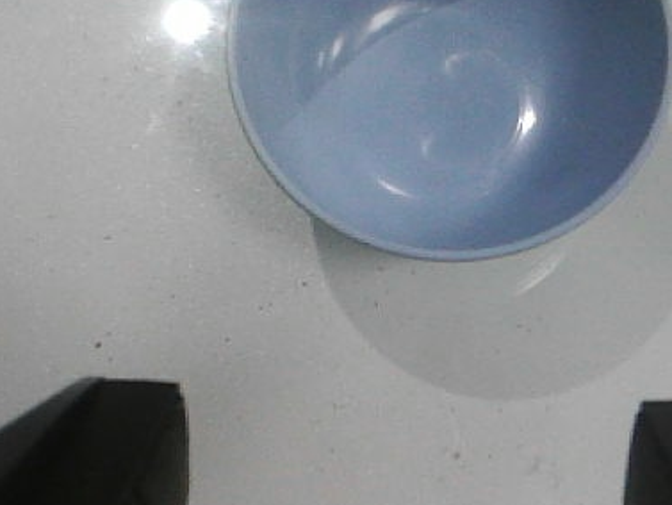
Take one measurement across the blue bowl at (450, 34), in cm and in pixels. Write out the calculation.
Physical size ≈ 13.2 cm
Edges: (229, 60), (669, 60)
Size in the image = 669 - 229 = 440 px
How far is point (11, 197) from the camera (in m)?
0.311
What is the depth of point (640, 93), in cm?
27.0
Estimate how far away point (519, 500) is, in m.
0.288
